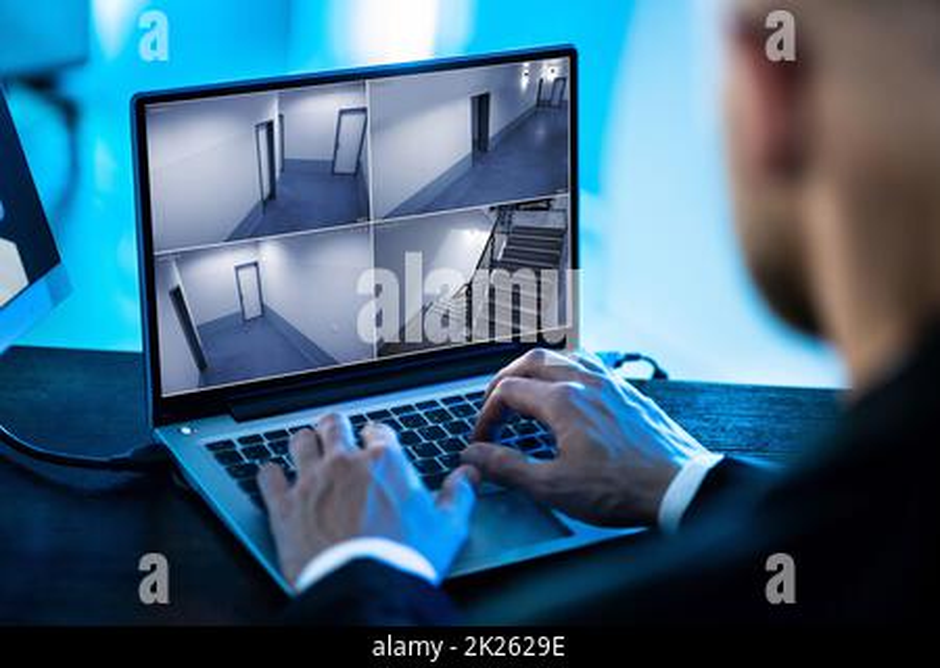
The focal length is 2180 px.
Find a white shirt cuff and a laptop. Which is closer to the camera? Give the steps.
White shirt cuff: pixel (366, 552), depth ≈ 132.9 cm
Laptop: pixel (358, 272), depth ≈ 161.0 cm
Comparison: 132.9 < 161.0
Answer: white shirt cuff
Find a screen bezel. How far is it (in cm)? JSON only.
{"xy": [366, 368], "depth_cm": 163.8}
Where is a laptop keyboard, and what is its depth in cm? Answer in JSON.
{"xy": [414, 435], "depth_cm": 156.7}
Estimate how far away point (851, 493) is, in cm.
103.6
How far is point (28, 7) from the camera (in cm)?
178.8
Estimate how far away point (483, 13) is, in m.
1.84
